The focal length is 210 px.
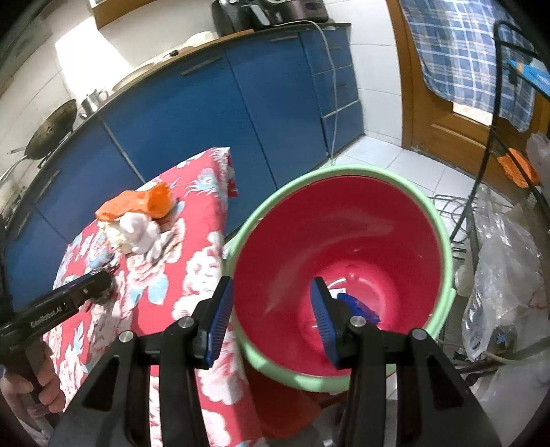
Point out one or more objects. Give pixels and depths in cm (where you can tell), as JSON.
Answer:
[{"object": "wooden door", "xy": [447, 120]}, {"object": "red bucket", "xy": [443, 233], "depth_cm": 15.2}, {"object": "blue wrapper", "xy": [357, 306], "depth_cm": 33.8}]

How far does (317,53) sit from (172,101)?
27.91 inches

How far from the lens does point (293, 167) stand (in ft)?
3.340

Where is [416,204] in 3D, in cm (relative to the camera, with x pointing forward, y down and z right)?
(18.9, -2.5, 15.4)

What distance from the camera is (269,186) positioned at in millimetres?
986

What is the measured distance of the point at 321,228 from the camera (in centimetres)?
33.1

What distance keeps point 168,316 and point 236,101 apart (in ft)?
2.450

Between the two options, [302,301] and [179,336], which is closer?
[179,336]

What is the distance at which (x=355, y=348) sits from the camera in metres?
0.066

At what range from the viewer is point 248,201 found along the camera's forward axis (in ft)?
3.122

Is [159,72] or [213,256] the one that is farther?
[159,72]

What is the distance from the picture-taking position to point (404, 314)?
0.270 m

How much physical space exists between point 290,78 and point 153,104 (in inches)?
22.67

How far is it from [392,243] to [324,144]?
3.063ft

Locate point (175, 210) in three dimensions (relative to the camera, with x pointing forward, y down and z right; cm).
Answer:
(28.7, -2.5, -14.4)

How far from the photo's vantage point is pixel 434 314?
0.415 ft

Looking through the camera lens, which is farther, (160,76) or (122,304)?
(160,76)

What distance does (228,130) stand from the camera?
2.373 ft
